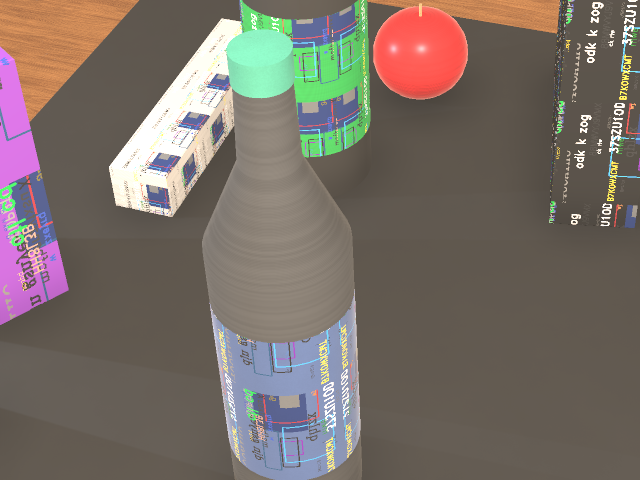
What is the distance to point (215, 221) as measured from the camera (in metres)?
0.668

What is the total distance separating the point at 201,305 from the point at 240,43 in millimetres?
338

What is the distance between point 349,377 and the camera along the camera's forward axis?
727 millimetres

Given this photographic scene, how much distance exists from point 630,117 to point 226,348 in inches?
13.60

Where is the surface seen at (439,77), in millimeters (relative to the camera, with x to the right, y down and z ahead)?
(92, -125, 1046)

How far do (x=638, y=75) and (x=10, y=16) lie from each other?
215.9 cm

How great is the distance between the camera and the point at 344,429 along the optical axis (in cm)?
74.6

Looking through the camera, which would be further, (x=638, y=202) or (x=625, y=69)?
(x=638, y=202)

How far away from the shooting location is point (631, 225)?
3.132 ft

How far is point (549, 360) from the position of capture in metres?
0.866

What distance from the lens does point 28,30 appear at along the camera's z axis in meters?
2.780

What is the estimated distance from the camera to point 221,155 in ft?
3.418

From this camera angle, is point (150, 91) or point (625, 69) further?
point (150, 91)

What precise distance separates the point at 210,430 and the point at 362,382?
101mm

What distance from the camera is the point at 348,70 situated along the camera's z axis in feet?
3.066

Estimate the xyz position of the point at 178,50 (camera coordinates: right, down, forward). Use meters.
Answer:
(-0.120, -0.161, 1.153)

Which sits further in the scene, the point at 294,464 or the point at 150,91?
the point at 150,91
